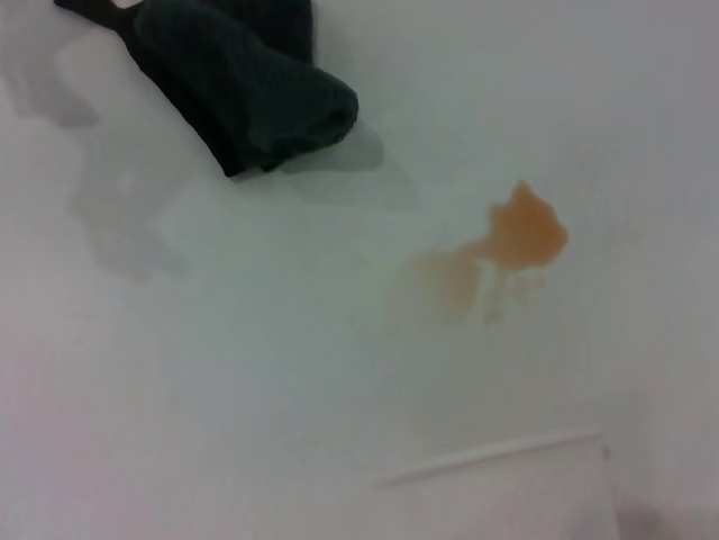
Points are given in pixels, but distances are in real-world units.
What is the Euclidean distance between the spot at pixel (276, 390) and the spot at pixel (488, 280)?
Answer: Approx. 9.2 cm.
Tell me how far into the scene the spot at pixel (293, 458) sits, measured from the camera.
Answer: Approx. 24.3 cm.
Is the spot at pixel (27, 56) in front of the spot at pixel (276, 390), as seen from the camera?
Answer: No.
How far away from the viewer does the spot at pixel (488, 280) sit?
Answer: Approx. 26.7 cm.
